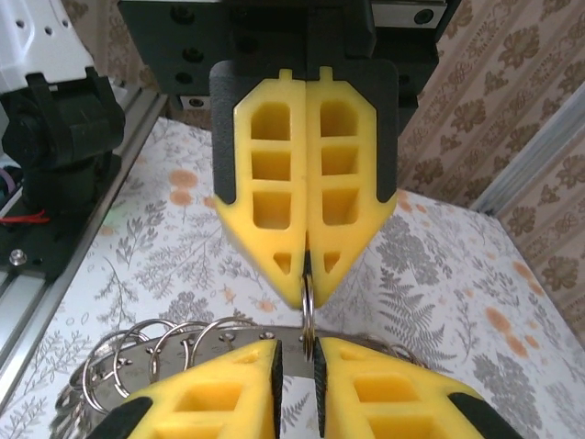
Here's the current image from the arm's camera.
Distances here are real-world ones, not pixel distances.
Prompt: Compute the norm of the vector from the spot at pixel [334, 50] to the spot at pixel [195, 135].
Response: 52.2 centimeters or so.

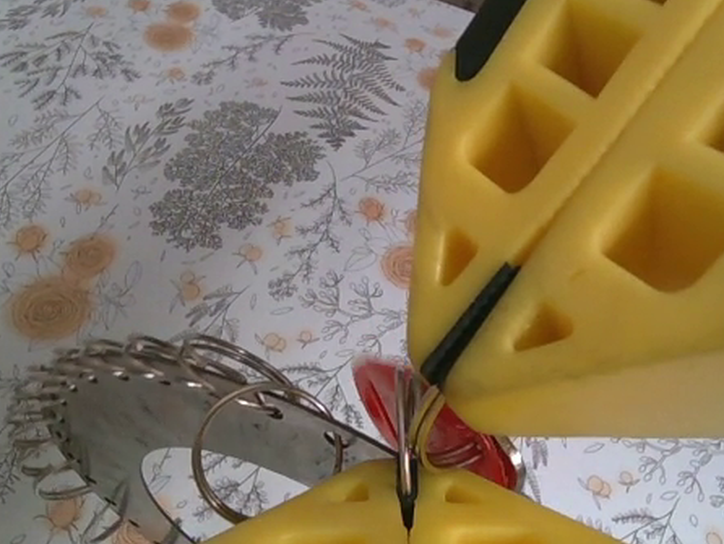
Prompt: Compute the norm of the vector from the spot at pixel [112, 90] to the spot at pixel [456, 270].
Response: 49.1 centimeters or so.

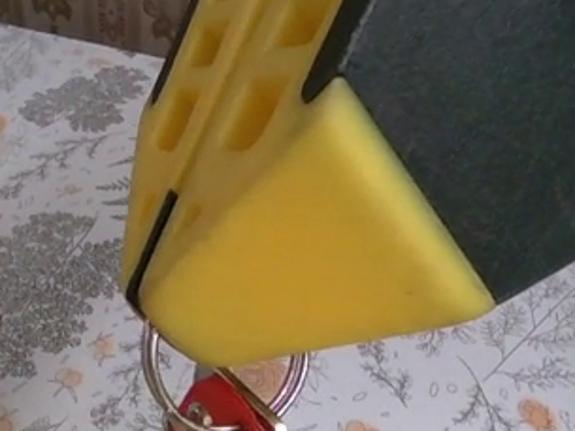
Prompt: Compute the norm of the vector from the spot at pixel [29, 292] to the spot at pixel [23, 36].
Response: 37.2 centimeters or so.

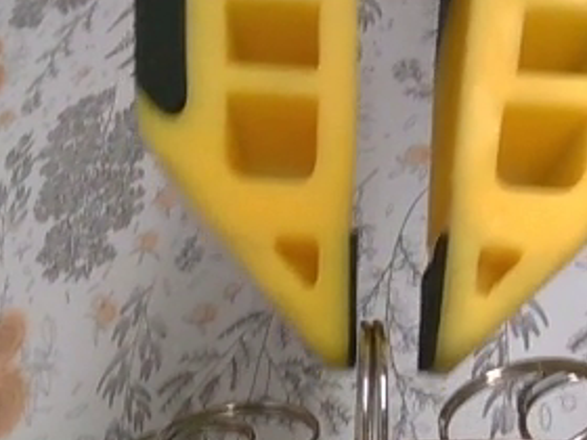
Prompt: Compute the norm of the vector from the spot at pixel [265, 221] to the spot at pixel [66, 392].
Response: 37.6 centimeters or so.

